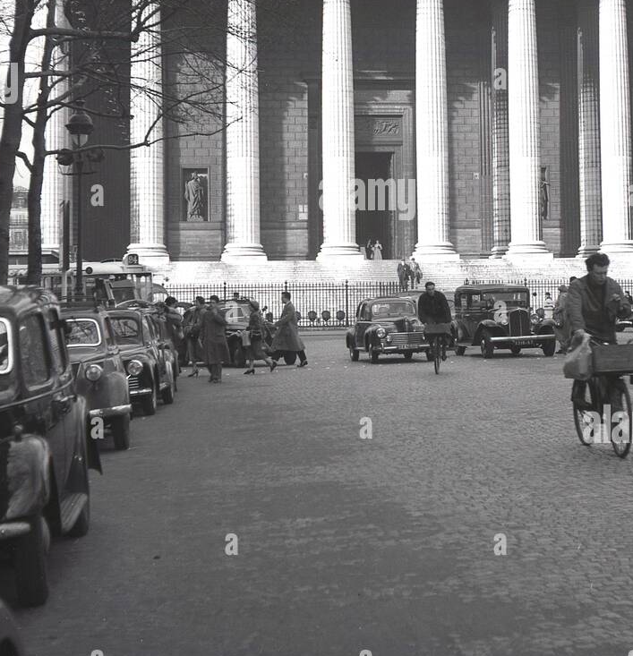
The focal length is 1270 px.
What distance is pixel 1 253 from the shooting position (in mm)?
19361

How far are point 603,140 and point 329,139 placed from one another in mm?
10184

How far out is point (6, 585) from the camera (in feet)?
23.2

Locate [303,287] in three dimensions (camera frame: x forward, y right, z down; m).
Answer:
(44.22, -0.43, -1.41)

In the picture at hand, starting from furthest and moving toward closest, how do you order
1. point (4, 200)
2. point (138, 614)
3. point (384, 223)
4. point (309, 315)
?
point (384, 223)
point (309, 315)
point (4, 200)
point (138, 614)

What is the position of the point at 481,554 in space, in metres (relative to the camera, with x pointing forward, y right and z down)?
(7.28, 0.94, 1.28)

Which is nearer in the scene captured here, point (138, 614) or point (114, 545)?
point (138, 614)

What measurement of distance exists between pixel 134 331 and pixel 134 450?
475 cm

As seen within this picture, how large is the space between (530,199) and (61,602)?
4072 cm

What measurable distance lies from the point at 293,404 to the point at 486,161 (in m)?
33.8

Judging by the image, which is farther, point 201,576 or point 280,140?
point 280,140

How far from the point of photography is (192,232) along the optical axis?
49.4 m

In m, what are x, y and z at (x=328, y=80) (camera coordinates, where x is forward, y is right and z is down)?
(45.62, 0.42, -8.98)

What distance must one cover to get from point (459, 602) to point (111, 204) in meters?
44.2

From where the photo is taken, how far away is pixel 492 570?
686 centimetres

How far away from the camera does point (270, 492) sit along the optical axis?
32.6ft

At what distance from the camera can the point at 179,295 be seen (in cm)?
4391

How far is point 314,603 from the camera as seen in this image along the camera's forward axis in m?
6.31

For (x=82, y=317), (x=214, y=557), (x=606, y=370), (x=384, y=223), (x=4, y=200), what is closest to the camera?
(x=214, y=557)

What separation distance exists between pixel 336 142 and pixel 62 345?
37.6 m

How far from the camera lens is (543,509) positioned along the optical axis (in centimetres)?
863

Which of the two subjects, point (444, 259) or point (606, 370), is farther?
point (444, 259)

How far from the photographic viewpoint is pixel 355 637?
5.65 metres
